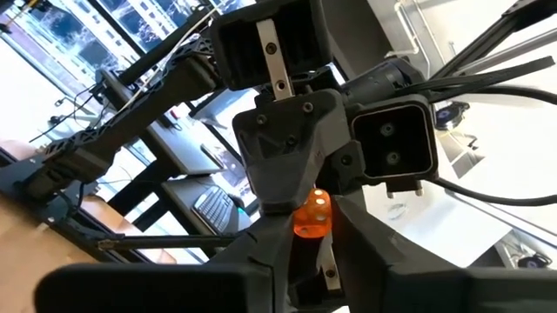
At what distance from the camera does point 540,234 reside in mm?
2469

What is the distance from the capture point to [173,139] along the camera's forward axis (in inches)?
42.65

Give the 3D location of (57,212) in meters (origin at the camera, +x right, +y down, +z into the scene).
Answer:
(-0.421, 0.100, 0.526)

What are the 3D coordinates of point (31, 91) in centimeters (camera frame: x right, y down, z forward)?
(-240.5, -65.6, 268.9)

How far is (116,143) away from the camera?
1.756 feet

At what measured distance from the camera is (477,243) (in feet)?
10.549

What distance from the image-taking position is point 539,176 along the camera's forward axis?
111.06 inches

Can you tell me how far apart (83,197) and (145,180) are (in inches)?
14.26

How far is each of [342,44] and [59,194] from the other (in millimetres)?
3185

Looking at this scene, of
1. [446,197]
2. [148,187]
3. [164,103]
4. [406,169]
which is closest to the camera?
[406,169]

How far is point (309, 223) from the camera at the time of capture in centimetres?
11.4

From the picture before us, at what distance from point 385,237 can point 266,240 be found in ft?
0.100

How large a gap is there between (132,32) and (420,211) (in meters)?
3.789

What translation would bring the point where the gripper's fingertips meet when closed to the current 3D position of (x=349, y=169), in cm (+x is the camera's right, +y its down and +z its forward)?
(3.1, -1.3, 6.1)

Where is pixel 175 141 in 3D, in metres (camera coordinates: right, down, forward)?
(-0.412, -0.072, 1.097)

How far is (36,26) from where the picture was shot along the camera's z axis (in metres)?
2.604

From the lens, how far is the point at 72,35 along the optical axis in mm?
2677

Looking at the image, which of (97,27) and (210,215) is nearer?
(210,215)

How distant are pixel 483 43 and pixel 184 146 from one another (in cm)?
101.0

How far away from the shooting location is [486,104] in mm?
2813

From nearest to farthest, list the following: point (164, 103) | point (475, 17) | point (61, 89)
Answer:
point (164, 103) → point (475, 17) → point (61, 89)

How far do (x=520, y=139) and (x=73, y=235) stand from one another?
11.828ft

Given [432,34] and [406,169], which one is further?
[432,34]

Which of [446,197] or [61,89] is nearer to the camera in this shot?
[61,89]

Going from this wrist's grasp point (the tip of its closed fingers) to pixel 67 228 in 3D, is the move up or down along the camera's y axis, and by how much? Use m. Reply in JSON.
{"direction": "down", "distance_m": 0.110}

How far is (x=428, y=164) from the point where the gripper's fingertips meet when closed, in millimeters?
128

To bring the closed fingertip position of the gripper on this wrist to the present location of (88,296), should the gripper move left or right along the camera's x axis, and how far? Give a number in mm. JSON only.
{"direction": "left", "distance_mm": 36}
